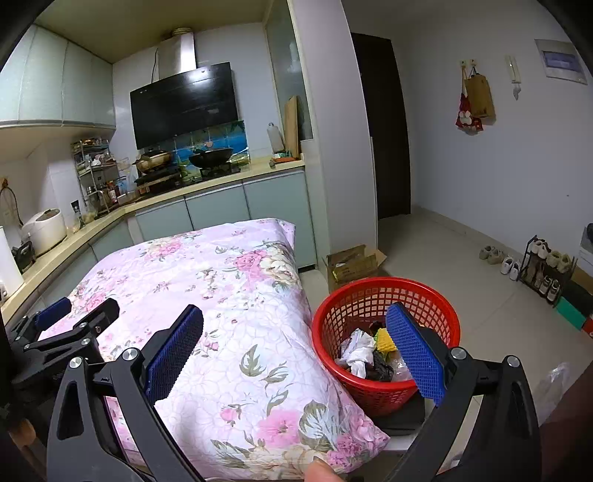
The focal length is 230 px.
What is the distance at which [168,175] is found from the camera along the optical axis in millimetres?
1277

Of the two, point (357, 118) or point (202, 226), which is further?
point (202, 226)

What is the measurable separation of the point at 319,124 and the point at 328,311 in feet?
3.17

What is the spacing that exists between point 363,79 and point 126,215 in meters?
2.28

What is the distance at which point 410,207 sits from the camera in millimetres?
2371

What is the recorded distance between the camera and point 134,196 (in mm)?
1414

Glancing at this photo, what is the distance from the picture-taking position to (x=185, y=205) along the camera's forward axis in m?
1.24

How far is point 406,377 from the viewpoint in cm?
26.3

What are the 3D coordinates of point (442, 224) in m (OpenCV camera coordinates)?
(1.487, -0.190, 1.949)

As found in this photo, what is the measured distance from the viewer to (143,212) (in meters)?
1.18

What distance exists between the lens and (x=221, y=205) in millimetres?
1300

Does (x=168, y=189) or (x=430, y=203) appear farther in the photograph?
(x=430, y=203)

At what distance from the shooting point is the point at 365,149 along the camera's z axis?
110.4cm

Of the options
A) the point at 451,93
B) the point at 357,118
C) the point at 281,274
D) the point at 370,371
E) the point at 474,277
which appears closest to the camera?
the point at 370,371

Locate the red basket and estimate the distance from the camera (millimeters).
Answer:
(386,297), 363 millimeters

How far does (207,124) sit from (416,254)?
1886 millimetres

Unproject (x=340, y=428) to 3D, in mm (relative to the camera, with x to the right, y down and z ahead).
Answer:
(43, 174, 160)

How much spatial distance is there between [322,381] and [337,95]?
1.18 m
